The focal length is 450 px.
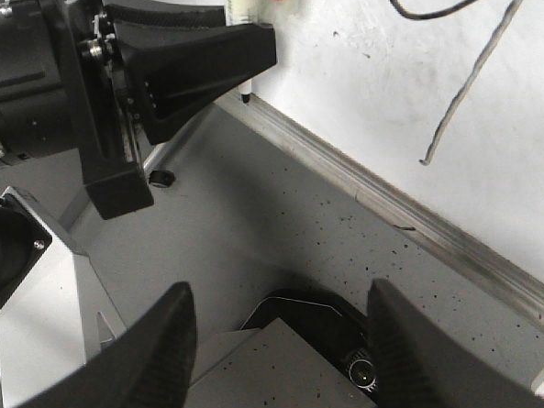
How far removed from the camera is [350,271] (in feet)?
3.689

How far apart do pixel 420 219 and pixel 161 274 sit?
1.208 meters

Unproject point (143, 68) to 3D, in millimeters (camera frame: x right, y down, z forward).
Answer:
(-53, -56, 185)

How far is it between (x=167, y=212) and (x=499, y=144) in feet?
4.116

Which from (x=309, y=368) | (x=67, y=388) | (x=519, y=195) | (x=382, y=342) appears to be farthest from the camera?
(x=309, y=368)

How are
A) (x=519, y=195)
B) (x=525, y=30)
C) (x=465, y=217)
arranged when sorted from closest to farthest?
(x=525, y=30)
(x=519, y=195)
(x=465, y=217)

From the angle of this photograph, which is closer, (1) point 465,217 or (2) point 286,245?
(1) point 465,217

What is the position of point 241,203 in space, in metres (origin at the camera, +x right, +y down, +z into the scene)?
(-0.086, -0.003, 1.278)

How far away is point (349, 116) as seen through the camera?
218mm

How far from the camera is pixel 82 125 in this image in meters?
0.158

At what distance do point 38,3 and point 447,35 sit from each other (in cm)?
15.4

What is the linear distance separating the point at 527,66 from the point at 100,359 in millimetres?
161

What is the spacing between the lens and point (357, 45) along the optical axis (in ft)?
0.649

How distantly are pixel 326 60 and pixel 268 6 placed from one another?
0.120 ft

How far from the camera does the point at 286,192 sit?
1229 millimetres

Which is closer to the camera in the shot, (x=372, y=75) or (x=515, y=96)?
(x=515, y=96)

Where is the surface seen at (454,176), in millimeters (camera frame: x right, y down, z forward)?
(79, -12, 195)

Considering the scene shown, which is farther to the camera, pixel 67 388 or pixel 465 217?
pixel 465 217

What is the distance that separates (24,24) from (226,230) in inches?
44.19

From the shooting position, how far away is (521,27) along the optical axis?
0.153 metres

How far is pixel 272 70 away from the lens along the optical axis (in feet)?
0.786

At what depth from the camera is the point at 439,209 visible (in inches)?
8.15

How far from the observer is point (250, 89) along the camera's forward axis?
25.8 cm
